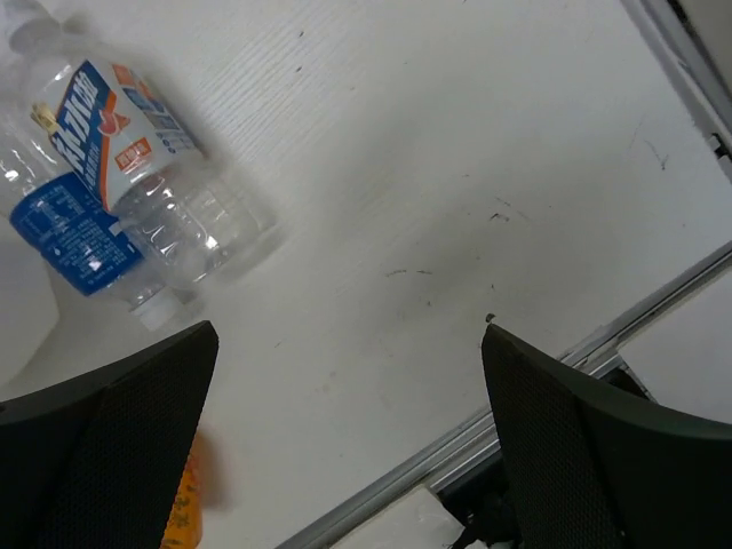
Would at least one of these be false in the camera view: 'the blue-labelled bottle near column 69, row 235 is left of the gripper', 'the gripper is right of the blue-labelled bottle near column 69, row 235'?

no

On which side should I place a label so it stays clear of the white-red bottle near column 126, row 149, left or right?

right

Taking max over x of the image's centre point and the blue-labelled bottle near column 69, row 235, which would be picked, the centre or the object?

the centre

